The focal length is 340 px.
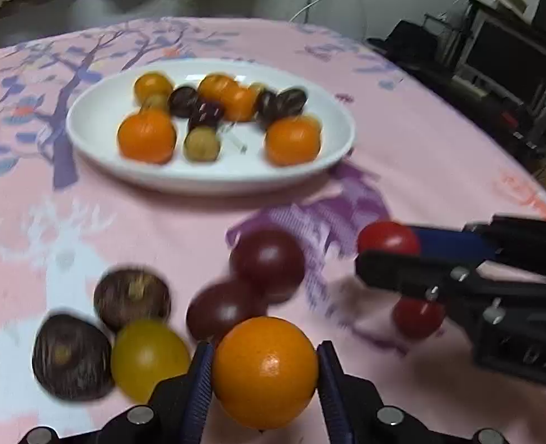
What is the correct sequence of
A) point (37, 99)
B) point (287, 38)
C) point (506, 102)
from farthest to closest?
1. point (506, 102)
2. point (287, 38)
3. point (37, 99)

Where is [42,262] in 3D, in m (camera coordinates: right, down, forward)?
(-0.142, 0.020, 0.176)

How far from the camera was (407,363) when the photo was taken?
17.5 cm

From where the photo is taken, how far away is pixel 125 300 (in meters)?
0.147

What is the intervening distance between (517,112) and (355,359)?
116.0 centimetres

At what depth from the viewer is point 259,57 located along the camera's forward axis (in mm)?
499

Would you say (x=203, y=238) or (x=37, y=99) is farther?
(x=37, y=99)

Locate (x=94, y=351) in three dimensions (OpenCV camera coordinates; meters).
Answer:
(-0.079, 0.055, 0.129)

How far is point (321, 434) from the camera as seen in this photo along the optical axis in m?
0.138

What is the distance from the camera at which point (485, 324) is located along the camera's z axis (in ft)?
0.279

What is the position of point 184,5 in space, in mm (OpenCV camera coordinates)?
(-275, -713, 923)

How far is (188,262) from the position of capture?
0.649 feet

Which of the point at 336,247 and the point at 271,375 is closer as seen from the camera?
the point at 271,375

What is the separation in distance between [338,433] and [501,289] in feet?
0.240

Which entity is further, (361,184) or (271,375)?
(361,184)

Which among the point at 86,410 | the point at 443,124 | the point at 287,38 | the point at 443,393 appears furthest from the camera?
the point at 287,38

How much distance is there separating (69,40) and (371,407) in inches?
25.97

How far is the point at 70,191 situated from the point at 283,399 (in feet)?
0.714

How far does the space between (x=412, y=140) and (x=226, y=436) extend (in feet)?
1.195

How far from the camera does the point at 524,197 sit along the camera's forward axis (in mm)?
345

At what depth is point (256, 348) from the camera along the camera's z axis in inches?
3.89

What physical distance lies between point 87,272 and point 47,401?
7.9cm

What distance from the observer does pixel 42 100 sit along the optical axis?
317mm
